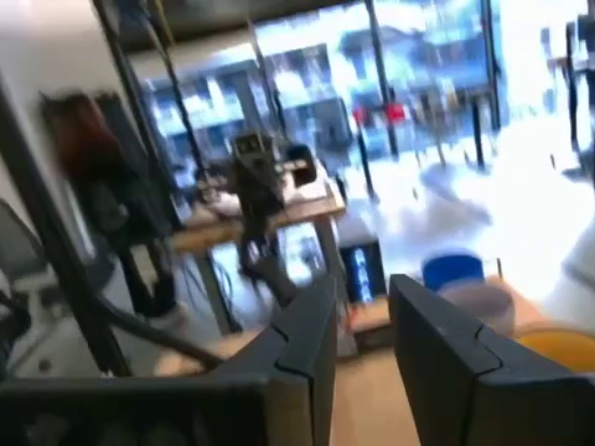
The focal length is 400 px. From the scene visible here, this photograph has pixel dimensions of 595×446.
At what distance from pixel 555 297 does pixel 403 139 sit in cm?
286.2

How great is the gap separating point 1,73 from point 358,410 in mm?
758

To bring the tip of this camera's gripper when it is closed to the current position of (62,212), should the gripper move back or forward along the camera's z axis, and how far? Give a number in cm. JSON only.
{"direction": "forward", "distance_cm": 59.2}

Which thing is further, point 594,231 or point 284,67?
point 284,67

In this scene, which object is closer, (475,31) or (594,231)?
(594,231)

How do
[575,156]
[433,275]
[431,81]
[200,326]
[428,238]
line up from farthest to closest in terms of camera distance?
[431,81]
[575,156]
[428,238]
[200,326]
[433,275]

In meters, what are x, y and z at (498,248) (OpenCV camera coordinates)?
(1.457, 0.184, 2.790)

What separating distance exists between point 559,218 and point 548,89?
6.393 feet

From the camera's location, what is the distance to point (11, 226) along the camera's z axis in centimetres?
250.9

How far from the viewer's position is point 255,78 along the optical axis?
177.26 inches

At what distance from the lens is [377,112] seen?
14.893ft

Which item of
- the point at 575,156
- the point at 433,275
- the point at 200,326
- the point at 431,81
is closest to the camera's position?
the point at 433,275

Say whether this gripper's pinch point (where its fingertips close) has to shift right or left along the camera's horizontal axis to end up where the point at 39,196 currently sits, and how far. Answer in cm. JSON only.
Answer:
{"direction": "left", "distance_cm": 42.3}

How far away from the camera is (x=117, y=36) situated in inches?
65.84

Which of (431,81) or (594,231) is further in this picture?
(431,81)

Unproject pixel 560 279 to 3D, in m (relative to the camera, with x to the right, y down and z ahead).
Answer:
(1.580, 0.339, 2.273)

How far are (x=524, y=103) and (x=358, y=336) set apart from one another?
4.481 m

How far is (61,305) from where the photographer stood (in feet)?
7.976

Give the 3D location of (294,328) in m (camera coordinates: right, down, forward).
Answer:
(0.000, 0.019, 0.073)

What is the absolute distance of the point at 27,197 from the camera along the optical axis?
26.16 inches

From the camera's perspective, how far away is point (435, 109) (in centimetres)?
448.8

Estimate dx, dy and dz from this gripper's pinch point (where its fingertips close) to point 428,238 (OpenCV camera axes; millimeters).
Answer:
(1047, 108, 3099)

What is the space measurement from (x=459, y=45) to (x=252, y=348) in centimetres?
495.3

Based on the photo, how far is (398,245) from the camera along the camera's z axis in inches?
126.54

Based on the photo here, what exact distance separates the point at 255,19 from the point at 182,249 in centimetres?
339.3

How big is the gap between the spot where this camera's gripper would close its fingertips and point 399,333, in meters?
0.015

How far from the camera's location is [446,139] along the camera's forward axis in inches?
180.94
